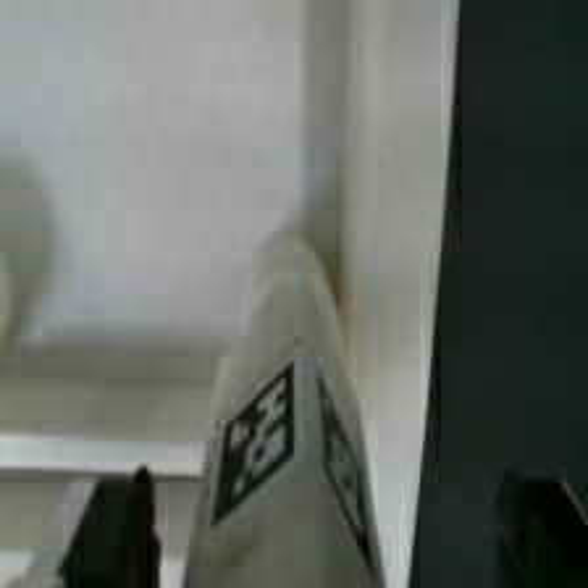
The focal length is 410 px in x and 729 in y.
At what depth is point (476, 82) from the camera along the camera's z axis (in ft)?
0.494

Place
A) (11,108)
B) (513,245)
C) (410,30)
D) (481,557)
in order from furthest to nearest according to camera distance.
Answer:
(481,557), (513,245), (11,108), (410,30)

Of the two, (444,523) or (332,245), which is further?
(444,523)

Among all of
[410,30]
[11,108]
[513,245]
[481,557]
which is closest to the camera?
[410,30]

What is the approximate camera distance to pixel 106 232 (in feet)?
0.484

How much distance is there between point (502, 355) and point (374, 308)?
7.2 cm

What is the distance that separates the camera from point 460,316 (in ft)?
0.544

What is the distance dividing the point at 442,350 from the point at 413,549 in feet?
0.173

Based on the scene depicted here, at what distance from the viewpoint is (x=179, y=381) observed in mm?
158

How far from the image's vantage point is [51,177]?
14.3cm

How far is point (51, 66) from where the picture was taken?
13.8 cm

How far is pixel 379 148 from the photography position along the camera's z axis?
124 millimetres

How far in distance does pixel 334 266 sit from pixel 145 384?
7.6cm

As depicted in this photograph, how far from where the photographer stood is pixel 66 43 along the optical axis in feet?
0.449

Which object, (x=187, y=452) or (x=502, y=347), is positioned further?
(x=502, y=347)

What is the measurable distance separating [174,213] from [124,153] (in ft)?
0.065

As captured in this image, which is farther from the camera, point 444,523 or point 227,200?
point 444,523

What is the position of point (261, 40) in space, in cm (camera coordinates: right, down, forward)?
(-1.3, -4.8, 14.2)

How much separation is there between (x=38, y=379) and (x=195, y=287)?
0.201 ft

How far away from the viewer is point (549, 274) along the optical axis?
16.7cm

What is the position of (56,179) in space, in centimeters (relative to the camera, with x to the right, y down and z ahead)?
(-8.3, -2.1, 14.4)

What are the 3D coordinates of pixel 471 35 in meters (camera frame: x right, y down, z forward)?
(0.061, -0.051, 0.148)

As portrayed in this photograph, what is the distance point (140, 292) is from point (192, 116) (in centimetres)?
4.1
